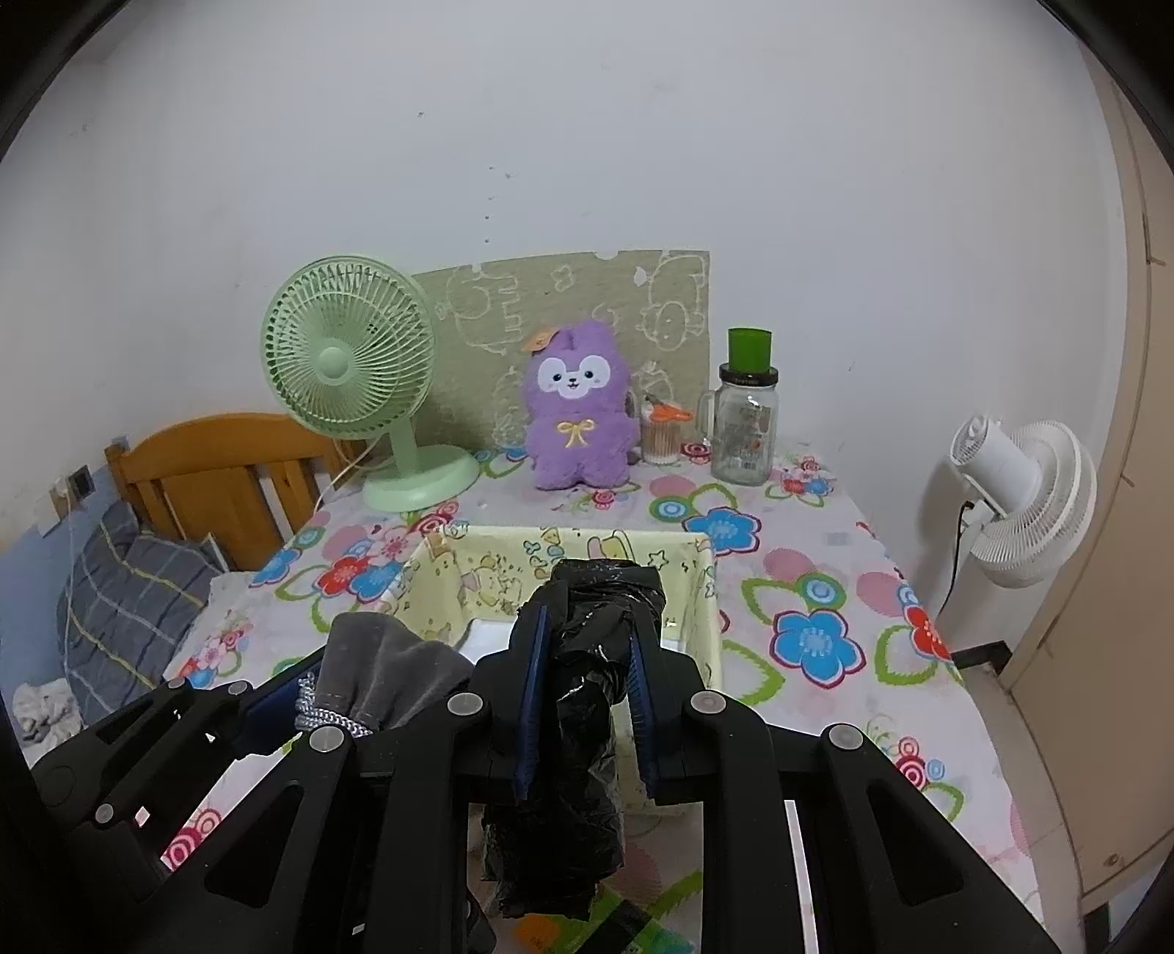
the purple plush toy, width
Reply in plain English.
The width of the purple plush toy is 121mm.

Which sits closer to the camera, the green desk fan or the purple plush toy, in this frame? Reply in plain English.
Between the purple plush toy and the green desk fan, the nearer to the camera turns out to be the green desk fan.

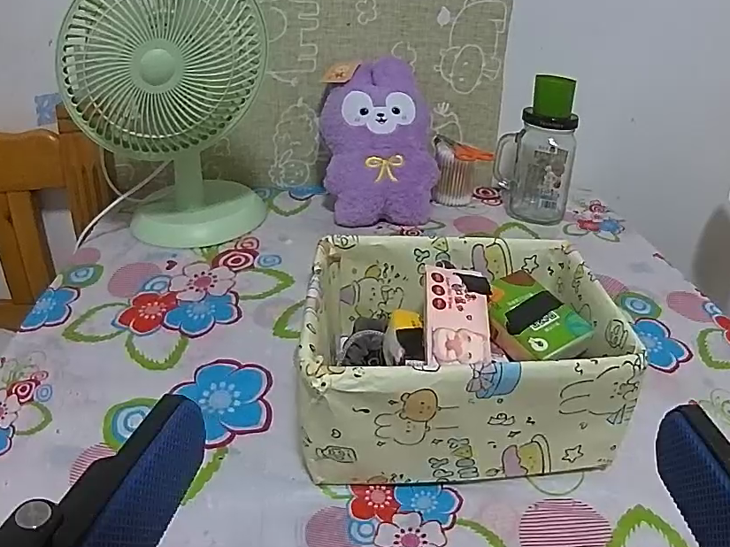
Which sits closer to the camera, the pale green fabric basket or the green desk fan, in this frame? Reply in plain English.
Between the green desk fan and the pale green fabric basket, the nearer to the camera turns out to be the pale green fabric basket.

